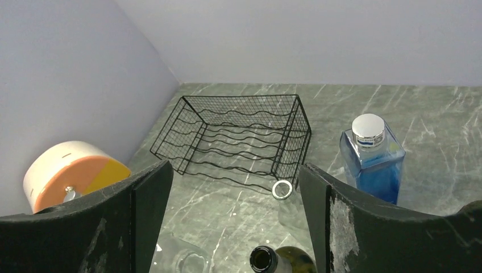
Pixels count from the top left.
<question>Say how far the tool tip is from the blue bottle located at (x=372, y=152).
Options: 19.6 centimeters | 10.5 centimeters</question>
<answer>19.6 centimeters</answer>
